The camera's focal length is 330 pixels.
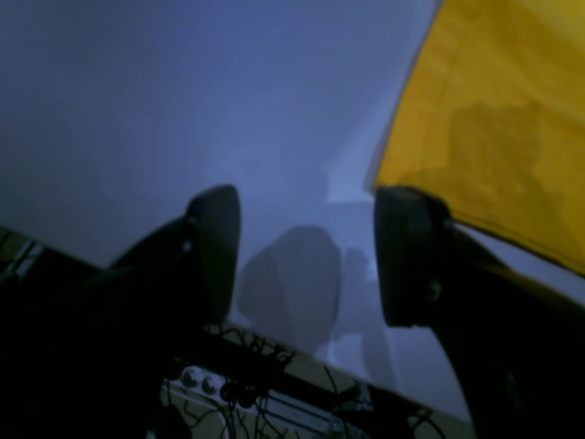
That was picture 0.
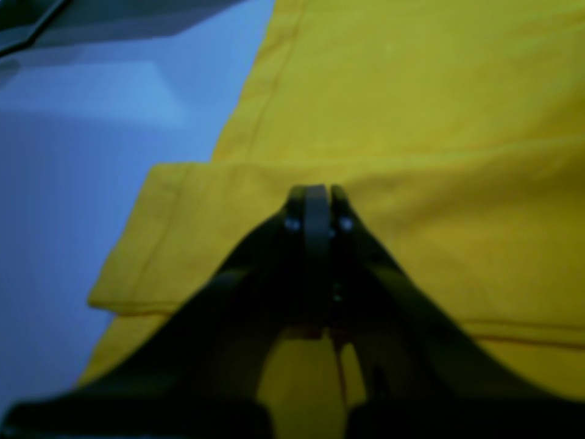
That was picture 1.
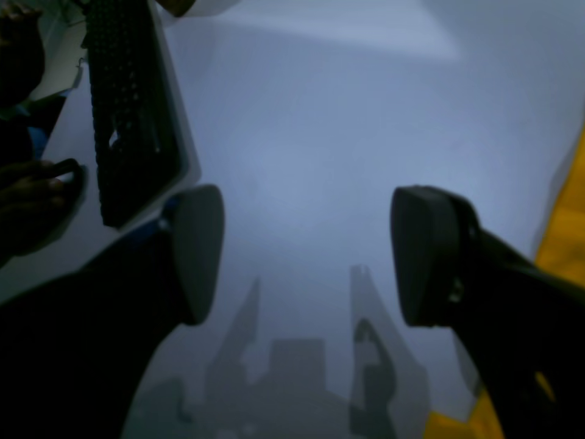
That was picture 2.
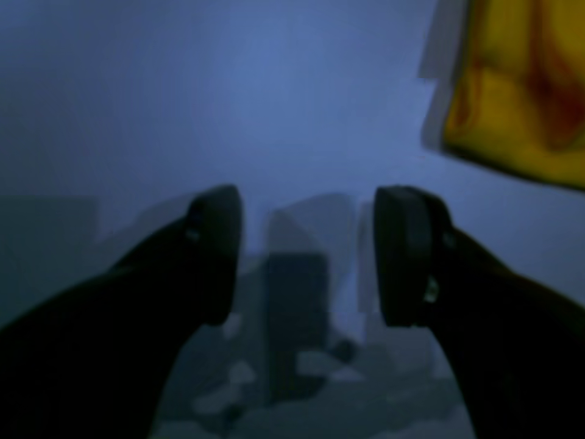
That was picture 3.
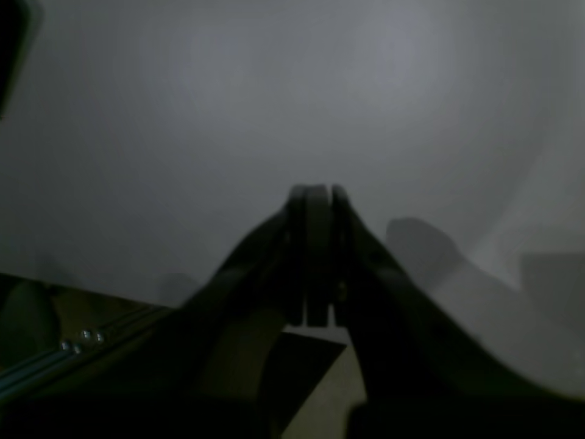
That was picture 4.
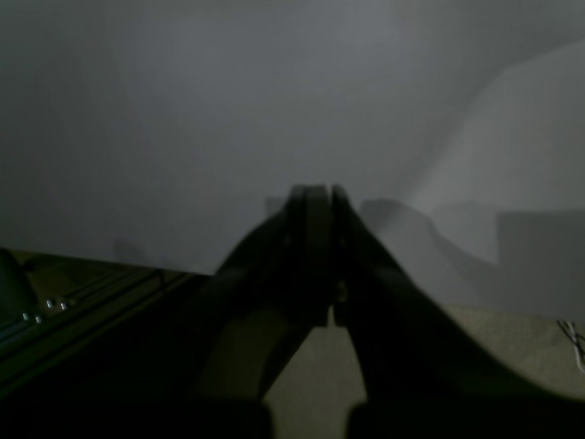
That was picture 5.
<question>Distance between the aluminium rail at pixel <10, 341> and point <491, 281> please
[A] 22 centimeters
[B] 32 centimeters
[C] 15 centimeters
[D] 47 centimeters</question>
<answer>D</answer>
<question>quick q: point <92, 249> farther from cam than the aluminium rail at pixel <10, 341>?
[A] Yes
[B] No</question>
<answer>B</answer>
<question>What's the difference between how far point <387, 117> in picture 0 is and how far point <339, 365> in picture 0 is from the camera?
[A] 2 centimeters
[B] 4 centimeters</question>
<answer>B</answer>
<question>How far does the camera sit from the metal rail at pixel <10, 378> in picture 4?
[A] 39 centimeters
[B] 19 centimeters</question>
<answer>A</answer>
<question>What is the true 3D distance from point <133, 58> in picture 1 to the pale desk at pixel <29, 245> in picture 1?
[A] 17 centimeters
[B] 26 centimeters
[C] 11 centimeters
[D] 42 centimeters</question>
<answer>A</answer>
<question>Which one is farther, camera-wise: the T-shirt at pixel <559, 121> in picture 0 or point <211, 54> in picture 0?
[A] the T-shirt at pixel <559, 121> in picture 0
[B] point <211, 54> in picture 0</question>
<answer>A</answer>
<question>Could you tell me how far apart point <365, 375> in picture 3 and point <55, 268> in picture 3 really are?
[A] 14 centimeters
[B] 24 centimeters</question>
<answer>A</answer>
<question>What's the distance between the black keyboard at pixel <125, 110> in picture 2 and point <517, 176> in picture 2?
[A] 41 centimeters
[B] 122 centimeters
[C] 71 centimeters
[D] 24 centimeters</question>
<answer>A</answer>
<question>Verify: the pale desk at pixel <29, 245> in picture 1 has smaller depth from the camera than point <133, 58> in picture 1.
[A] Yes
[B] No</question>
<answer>A</answer>
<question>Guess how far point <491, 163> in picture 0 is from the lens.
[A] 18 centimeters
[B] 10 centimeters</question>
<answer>A</answer>
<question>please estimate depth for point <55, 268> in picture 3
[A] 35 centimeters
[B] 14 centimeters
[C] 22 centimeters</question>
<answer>B</answer>
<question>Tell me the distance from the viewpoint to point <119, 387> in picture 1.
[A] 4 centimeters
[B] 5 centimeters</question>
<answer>B</answer>
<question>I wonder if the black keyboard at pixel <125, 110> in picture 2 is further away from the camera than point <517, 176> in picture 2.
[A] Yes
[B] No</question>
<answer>A</answer>
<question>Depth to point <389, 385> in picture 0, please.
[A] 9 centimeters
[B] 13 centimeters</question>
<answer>B</answer>
